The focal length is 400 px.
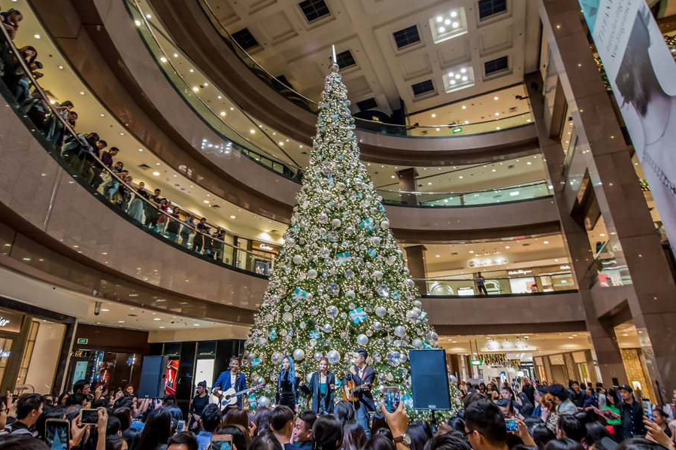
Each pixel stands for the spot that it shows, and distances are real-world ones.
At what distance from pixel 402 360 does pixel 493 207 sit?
514 inches

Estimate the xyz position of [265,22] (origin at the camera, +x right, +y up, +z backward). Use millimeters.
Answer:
(-3142, 8686, -17017)

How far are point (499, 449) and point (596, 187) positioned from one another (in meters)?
11.0

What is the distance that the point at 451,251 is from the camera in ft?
69.1

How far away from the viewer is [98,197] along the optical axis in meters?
7.76

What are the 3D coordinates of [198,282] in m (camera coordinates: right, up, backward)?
(-3.82, -1.58, -10.95)

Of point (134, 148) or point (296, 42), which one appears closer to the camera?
point (134, 148)

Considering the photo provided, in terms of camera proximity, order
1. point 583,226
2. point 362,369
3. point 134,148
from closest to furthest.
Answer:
point 362,369, point 134,148, point 583,226

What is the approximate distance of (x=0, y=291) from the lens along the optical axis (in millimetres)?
7277

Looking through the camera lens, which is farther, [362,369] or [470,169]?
[470,169]

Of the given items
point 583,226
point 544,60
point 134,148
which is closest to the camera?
point 134,148

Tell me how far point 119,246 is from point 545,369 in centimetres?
2273

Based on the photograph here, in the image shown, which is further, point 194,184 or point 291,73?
point 291,73

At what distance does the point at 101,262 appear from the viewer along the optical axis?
7.83 meters

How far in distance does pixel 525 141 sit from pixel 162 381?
1970cm

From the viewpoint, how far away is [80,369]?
12931 millimetres

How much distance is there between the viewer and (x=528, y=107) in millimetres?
21459

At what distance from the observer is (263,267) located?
13553 millimetres

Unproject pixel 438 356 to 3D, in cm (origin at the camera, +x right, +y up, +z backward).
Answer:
(83, -109, -336)

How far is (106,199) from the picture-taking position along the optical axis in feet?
26.4

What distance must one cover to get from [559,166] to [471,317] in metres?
7.63

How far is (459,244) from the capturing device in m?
19.9

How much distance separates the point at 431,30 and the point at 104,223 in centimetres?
1569
